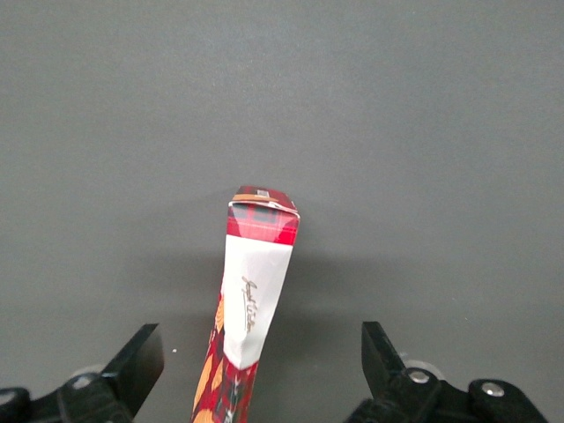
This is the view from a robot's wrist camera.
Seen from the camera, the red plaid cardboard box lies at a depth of 189 mm.
